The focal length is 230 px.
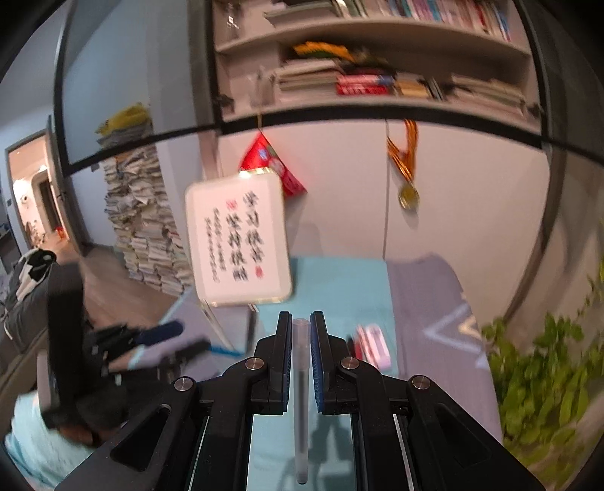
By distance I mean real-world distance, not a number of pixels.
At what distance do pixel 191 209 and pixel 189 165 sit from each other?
0.360 m

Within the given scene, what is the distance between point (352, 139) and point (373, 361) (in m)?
0.510

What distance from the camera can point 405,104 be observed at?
17.60 inches

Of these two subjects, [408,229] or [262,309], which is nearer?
[262,309]

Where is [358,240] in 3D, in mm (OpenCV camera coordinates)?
(173, -54, 681)

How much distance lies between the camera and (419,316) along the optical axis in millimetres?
350

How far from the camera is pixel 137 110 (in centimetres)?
91.5

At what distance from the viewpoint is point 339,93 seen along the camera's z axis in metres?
0.492

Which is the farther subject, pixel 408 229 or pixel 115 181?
pixel 115 181

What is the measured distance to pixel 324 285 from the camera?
452 mm

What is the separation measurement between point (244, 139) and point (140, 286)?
138.6 centimetres

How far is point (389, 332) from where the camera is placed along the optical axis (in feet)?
1.095

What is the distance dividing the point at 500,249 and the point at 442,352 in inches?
19.57

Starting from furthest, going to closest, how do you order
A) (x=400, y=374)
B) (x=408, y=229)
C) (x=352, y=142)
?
(x=408, y=229), (x=352, y=142), (x=400, y=374)

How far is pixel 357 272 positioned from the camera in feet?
1.573

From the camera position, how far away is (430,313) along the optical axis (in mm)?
349

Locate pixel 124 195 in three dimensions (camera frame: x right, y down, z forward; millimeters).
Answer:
(-1015, -365, 1018)
